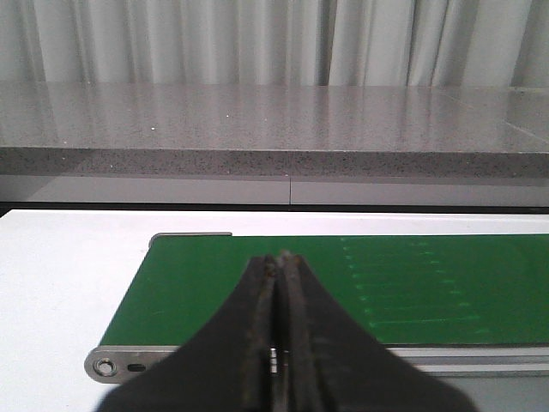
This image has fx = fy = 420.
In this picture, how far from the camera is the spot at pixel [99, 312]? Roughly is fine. Approximately 41 cm
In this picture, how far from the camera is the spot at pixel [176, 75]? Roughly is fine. Approximately 110 cm
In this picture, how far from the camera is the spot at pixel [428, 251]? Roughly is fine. Approximately 39 cm
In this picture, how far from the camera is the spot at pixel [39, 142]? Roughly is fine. Approximately 61 cm
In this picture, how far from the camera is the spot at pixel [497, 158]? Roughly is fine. Approximately 58 cm
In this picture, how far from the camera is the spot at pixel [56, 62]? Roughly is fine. Approximately 104 cm
